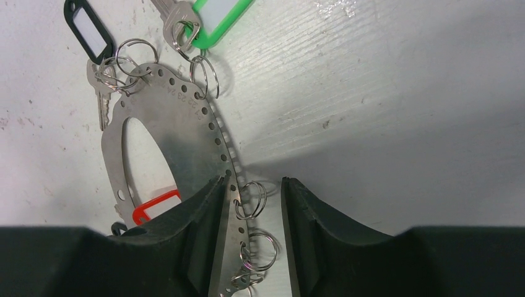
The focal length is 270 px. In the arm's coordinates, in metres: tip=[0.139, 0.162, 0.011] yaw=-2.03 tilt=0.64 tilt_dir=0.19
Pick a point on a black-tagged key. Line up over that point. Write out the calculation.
Black-tagged key: pixel (88, 31)
Where the gripper would land: (261, 174)
Offset right in the picture ≈ -0.122 m
Offset up in the picture ≈ 0.078 m
Picture right, in the arm's axes = (cos(yaw), sin(yaw)) = (cos(-2.03), sin(-2.03)) = (-0.443, -0.896)
Picture up, in the arm's axes = (-sin(yaw), cos(yaw)) = (0.896, -0.443)
Move = offset right * picture right + offset up * picture up = -0.122 * (-0.443, -0.896) + 0.078 * (0.896, -0.443) = (0.124, 0.075) m
Goal = tip + move = (0.139, 0.162) + (0.124, 0.075) = (0.263, 0.237) m
Distance to move = sqrt(0.124^2 + 0.075^2) = 0.145 m
Already lined up (within 0.02 m)? 0.145 >= 0.02, so no
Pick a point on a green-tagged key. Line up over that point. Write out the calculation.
Green-tagged key: pixel (217, 15)
Where the gripper would land: (261, 174)
Offset right in the picture ≈ -0.025 m
Offset up in the picture ≈ 0.085 m
Picture right, in the arm's axes = (cos(yaw), sin(yaw)) = (cos(-2.03), sin(-2.03)) = (-0.443, -0.896)
Picture up, in the arm's axes = (-sin(yaw), cos(yaw)) = (0.896, -0.443)
Move = offset right * picture right + offset up * picture up = -0.025 * (-0.443, -0.896) + 0.085 * (0.896, -0.443) = (0.087, -0.015) m
Goal = tip + move = (0.139, 0.162) + (0.087, -0.015) = (0.226, 0.147) m
Distance to move = sqrt(0.087^2 + (-0.015)^2) = 0.088 m
Already lined up (within 0.02 m)? 0.088 >= 0.02, so no
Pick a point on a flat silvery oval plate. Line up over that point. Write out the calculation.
Flat silvery oval plate: pixel (180, 124)
Where the gripper would land: (261, 174)
Offset right in the picture ≈ -0.054 m
Offset up in the picture ≈ 0.025 m
Picture right, in the arm's axes = (cos(yaw), sin(yaw)) = (cos(-2.03), sin(-2.03)) = (-0.443, -0.896)
Picture up, in the arm's axes = (-sin(yaw), cos(yaw)) = (0.896, -0.443)
Move = offset right * picture right + offset up * picture up = -0.054 * (-0.443, -0.896) + 0.025 * (0.896, -0.443) = (0.046, 0.037) m
Goal = tip + move = (0.139, 0.162) + (0.046, 0.037) = (0.185, 0.199) m
Distance to move = sqrt(0.046^2 + 0.037^2) = 0.059 m
Already lined up (within 0.02 m)? 0.059 >= 0.02, so no
